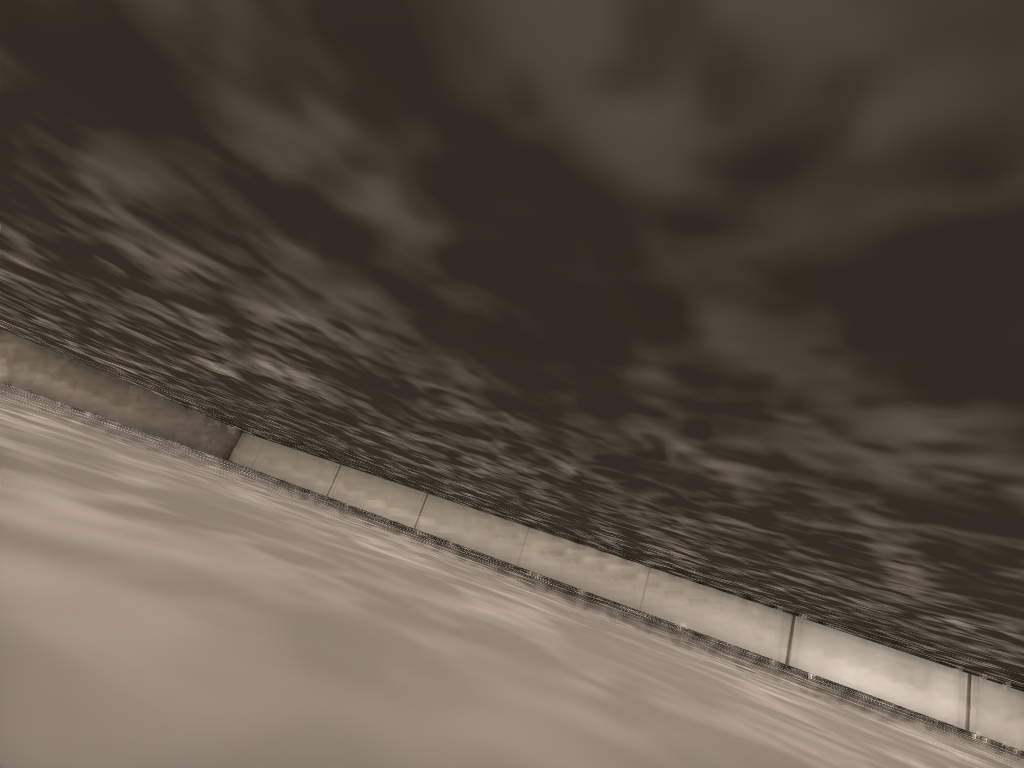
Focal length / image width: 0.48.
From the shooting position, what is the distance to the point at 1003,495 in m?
0.198

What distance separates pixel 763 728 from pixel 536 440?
10.14 inches

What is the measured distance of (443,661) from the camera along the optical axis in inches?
3.13

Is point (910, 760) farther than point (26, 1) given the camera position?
Yes

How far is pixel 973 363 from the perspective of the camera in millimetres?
131

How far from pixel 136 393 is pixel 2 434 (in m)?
1.408

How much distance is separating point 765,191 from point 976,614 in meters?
0.524

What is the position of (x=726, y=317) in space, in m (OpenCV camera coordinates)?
(0.062, -0.019, 0.149)

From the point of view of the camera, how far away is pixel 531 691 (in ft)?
0.265

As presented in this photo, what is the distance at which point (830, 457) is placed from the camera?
0.723 ft

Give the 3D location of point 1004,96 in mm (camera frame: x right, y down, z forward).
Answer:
(71, -41, 74)

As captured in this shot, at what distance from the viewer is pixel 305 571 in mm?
116

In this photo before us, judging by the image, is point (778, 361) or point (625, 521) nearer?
point (778, 361)

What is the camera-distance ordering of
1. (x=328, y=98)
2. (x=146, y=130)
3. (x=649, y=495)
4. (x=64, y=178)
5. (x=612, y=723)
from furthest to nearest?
(x=649, y=495)
(x=64, y=178)
(x=146, y=130)
(x=328, y=98)
(x=612, y=723)

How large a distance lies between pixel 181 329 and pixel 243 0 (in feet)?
1.323

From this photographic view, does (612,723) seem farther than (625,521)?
No

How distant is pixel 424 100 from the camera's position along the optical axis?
111mm

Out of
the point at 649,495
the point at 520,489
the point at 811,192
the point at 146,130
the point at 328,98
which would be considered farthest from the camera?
the point at 520,489

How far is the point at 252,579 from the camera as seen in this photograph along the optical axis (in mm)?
89

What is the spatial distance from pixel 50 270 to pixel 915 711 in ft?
4.705

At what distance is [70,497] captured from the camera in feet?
0.339

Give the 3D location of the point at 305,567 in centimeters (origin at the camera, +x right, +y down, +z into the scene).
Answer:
(-4.9, 4.3, 12.1)

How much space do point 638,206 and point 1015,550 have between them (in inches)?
11.08
